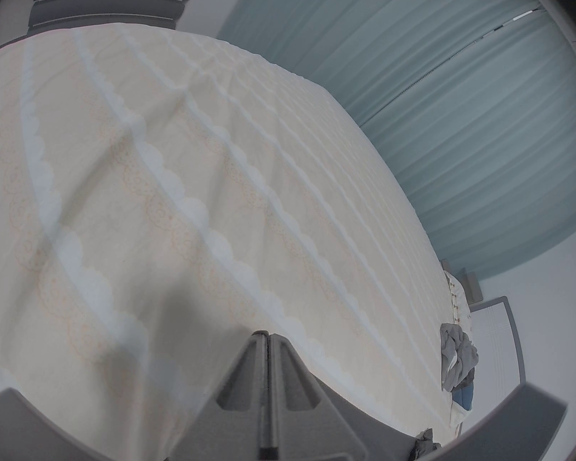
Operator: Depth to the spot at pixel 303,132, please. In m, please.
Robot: 0.319 m
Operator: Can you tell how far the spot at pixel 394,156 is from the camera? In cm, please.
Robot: 123.3 cm
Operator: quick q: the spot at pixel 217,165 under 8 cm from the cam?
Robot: no
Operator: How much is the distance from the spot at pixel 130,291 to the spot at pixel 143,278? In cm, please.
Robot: 1.0 cm
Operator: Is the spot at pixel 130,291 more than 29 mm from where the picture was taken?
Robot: yes
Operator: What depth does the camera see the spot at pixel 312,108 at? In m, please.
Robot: 0.474 m
